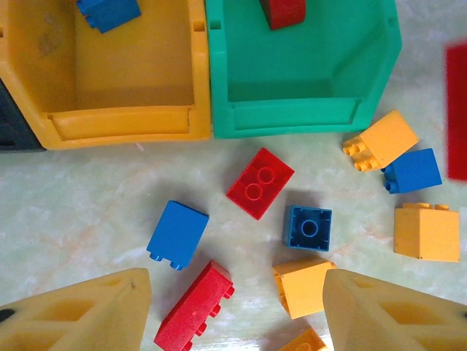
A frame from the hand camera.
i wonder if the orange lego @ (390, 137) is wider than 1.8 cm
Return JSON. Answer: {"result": true}
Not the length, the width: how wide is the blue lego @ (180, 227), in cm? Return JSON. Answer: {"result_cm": 3.2}
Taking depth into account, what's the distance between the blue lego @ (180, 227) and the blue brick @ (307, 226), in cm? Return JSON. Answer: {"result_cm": 9.9}
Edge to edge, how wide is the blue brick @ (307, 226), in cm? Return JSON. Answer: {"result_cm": 3.5}
